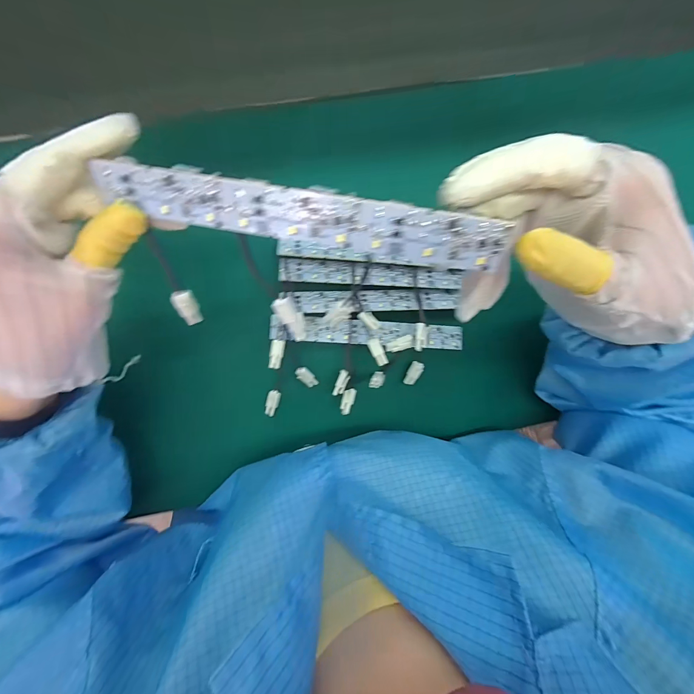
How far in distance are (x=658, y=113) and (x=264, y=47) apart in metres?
0.660

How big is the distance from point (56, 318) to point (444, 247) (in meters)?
0.188

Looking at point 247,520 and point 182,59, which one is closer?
point 247,520

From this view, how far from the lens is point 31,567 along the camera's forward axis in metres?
0.238

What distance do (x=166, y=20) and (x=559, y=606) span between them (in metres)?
0.625

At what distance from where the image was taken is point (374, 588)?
7.74 inches

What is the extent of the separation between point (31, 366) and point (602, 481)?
0.365 m

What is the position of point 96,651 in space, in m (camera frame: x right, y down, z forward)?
(-0.147, 0.179, 0.199)

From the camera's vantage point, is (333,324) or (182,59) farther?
(182,59)

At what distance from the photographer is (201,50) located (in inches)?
15.97

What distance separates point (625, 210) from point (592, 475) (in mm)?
198

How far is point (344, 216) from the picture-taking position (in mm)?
151

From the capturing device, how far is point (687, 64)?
0.535m

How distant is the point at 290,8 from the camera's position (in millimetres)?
433

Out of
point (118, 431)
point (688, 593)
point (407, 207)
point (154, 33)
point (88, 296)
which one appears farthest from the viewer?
point (154, 33)

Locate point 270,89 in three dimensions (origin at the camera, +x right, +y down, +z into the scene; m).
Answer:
(-0.103, -0.350, 0.460)

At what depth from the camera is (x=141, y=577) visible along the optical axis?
10.01 inches

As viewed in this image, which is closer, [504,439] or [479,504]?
[479,504]

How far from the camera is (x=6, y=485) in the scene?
19.7 cm

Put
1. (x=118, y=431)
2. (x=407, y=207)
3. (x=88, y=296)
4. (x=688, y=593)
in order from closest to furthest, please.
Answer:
1. (x=407, y=207)
2. (x=88, y=296)
3. (x=688, y=593)
4. (x=118, y=431)

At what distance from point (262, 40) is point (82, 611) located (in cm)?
60.8

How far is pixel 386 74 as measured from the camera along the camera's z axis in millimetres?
471

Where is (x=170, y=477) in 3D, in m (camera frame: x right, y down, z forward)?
(-0.187, 0.137, 0.357)
